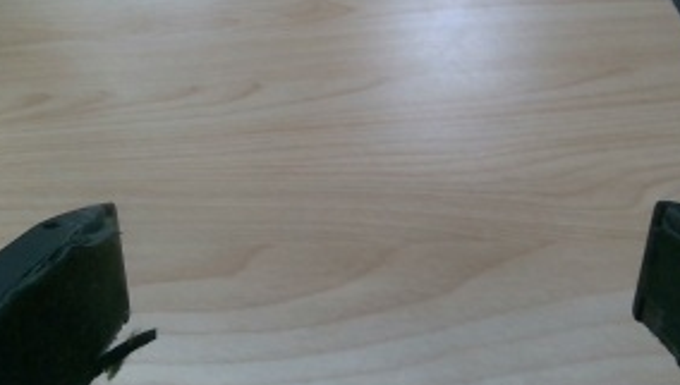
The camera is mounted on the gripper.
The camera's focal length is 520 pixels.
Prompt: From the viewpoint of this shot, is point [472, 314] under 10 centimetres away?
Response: no

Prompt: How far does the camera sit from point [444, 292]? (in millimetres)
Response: Its depth is about 186 millimetres.

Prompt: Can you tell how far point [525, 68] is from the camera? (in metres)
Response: Depth: 0.256 metres.

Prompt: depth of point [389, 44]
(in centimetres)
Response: Depth: 27.9 centimetres.

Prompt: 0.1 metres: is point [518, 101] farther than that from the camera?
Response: yes

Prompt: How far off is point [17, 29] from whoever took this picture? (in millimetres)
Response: It's about 328 millimetres away.

